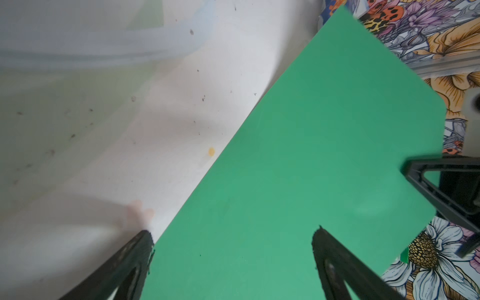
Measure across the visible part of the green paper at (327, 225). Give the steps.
Physical size ≈ 19.7 cm
Edges: (229, 142), (383, 273)
Size in the image = √((383 - 229)² + (273 - 142)²) = 202 px
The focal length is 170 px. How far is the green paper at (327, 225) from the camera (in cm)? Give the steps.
Distance = focal length × physical size / size in the image = 170 × 19.7 / 202 = 16.6 cm
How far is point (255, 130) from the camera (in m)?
0.150
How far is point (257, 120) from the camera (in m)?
0.151
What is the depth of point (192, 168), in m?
0.118
